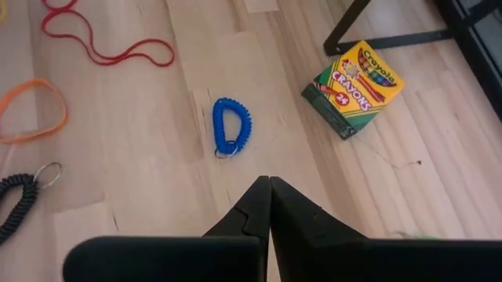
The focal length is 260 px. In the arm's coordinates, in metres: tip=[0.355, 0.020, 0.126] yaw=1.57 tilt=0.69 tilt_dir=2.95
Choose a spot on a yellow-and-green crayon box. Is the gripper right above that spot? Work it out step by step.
Yellow-and-green crayon box: at (357, 87)
Where the gripper would land: (237, 207)
Error right in the image ≈ 0.125 m
Error up in the image ≈ 0.125 m
Image right, in the arm's axes = (cos(yaw), sin(yaw)) = (cos(1.57), sin(1.57)) = (0.001, 1.000)
Image up, in the arm's axes = (-sin(yaw), cos(yaw)) = (-1.000, 0.001)
Move = error right * image right + error up * image up = 0.125 * (0.001, 1.000) + 0.125 * (-1.000, 0.001) = (-0.125, 0.125) m
Target = tip + move = (0.355, 0.020) + (-0.125, 0.125) = (0.230, 0.145) m
Length of the move = sqrt((-0.125)^2 + 0.125^2) = 0.177 m
Lined up (within 0.02 m)? 0.177 >= 0.02, so no
